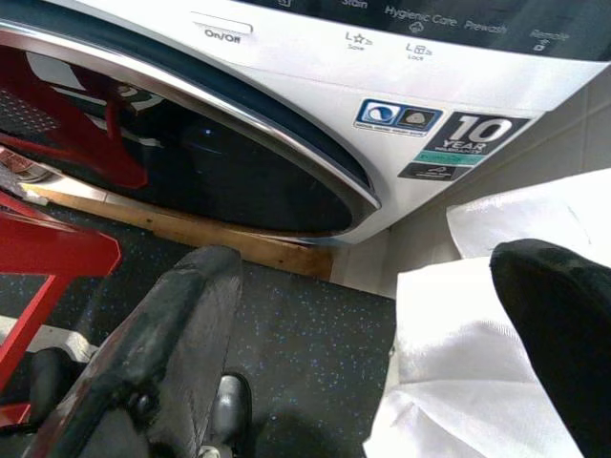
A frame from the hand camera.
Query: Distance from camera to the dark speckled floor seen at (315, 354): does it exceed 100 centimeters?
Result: No.
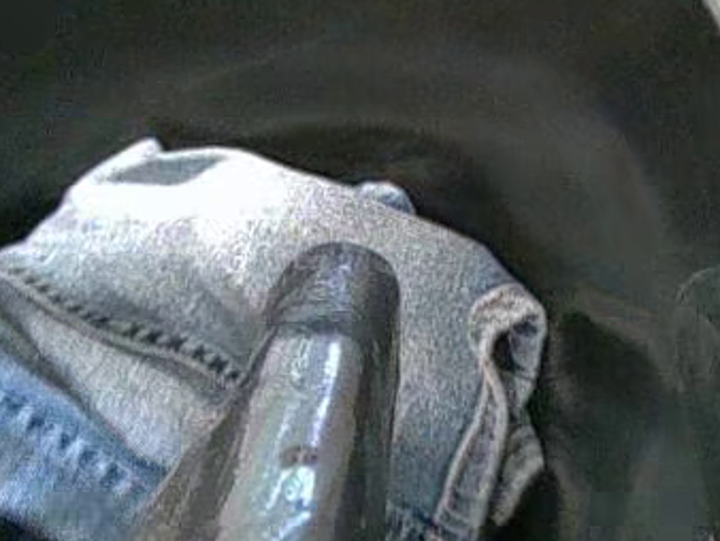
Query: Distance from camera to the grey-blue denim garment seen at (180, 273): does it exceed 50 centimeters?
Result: No.
